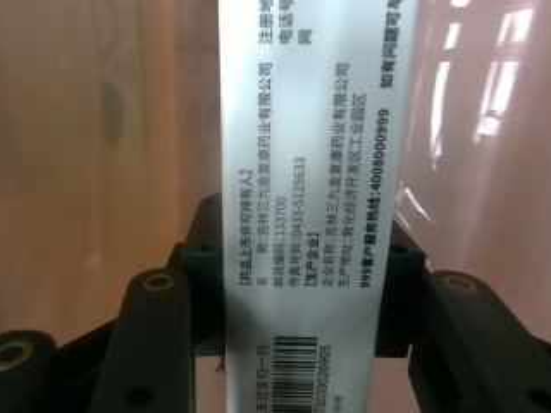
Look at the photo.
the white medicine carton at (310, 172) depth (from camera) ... 6.6 cm
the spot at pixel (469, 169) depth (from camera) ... 18.2 cm
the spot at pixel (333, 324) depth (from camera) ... 7.6 cm
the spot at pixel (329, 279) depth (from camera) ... 7.3 cm
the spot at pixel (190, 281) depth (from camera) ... 7.8 cm
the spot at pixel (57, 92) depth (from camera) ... 15.0 cm
